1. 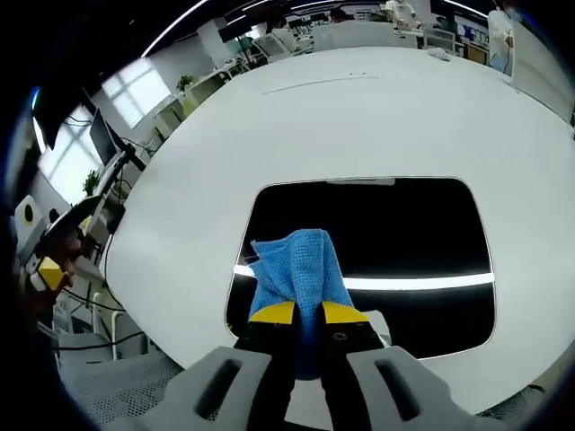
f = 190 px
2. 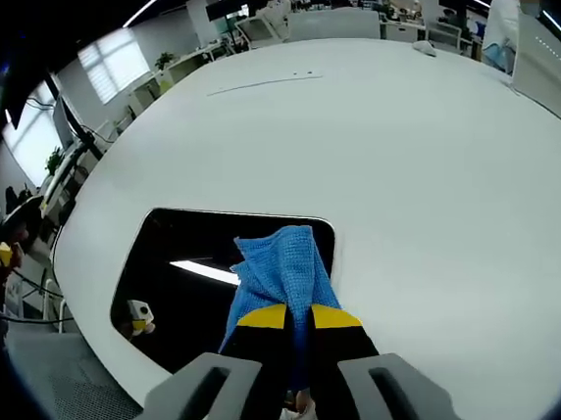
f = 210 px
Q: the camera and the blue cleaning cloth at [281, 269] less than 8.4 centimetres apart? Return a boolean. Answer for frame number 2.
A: false
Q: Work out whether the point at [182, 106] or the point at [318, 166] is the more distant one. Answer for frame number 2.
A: the point at [182, 106]
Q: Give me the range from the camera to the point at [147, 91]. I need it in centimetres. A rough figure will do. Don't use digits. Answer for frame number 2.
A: three hundred fifty-three centimetres
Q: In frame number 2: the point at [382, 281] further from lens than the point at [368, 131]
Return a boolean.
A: false
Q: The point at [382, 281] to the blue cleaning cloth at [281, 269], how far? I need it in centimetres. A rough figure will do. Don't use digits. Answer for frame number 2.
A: eight centimetres
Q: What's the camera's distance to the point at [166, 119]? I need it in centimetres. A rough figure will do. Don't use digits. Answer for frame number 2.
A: forty-five centimetres
